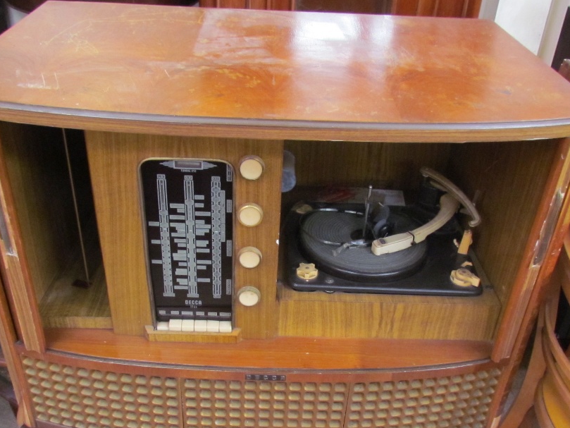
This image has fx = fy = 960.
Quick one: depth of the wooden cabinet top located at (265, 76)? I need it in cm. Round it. It's 142 cm away.
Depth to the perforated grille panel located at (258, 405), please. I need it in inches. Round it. Maybe 63 in.
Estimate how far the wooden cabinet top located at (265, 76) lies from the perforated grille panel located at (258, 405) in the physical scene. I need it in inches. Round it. Straight line: 21 in.
